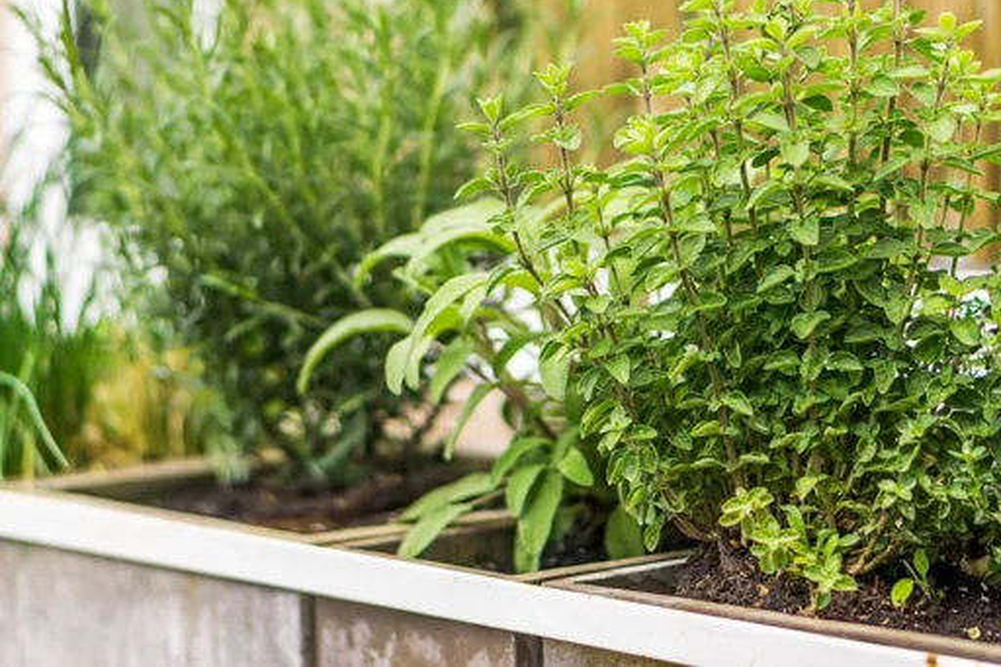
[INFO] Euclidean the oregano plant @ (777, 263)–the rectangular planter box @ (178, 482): 19.6 inches
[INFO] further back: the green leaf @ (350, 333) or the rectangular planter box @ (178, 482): The rectangular planter box
